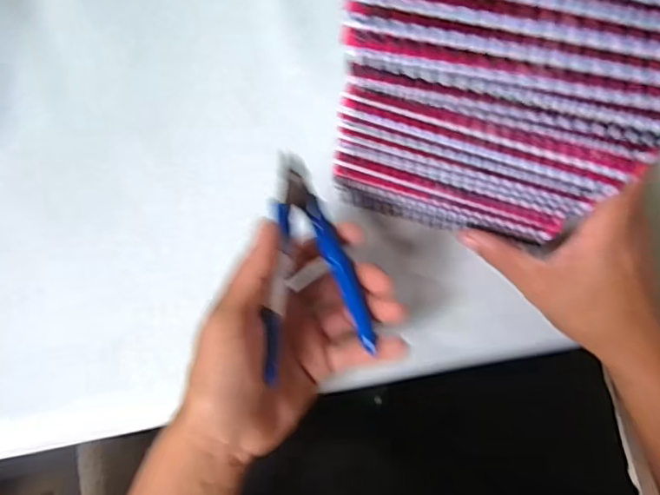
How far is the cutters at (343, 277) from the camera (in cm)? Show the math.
Opposite edges: (291, 154), (267, 382)
Real size ~ 12.6 cm
Size in pixels = sqrt((291 - 267)**2 + (382 - 154)**2) = 229 px
Focal length ~ 540 px
Distance from the camera = focal length * real size / size in pixels = 540 * 12.6 / 229 = 29.7 cm
